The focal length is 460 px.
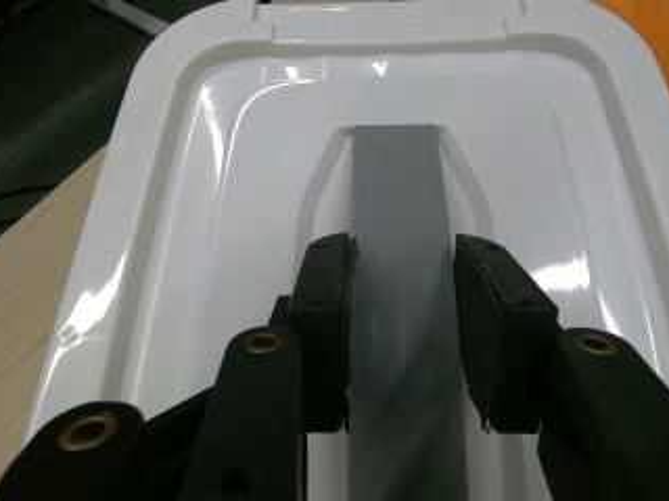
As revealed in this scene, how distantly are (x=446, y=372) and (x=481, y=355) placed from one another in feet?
0.049

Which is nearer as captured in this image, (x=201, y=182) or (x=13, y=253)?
(x=201, y=182)

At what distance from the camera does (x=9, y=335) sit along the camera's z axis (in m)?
0.345

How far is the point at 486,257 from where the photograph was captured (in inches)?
3.60

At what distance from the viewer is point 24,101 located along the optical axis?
1.603 metres

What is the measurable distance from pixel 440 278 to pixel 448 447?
3.7 cm

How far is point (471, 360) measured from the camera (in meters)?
0.089

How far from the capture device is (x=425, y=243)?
0.371ft

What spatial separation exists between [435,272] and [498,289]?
0.100ft

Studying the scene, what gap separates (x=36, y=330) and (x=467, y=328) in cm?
35.3

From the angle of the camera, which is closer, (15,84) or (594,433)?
(594,433)

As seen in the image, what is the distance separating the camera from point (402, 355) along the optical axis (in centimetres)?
9.7

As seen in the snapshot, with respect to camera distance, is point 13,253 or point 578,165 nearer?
point 578,165

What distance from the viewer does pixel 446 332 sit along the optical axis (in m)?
0.099

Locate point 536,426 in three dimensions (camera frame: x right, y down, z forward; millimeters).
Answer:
(36, 31, 78)

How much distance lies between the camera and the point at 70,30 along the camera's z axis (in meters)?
1.814

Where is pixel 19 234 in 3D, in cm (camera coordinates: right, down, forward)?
(-26.4, -1.3, 39.8)

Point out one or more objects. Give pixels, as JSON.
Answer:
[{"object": "grey handle", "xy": [396, 188]}, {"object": "lid", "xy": [212, 157]}]
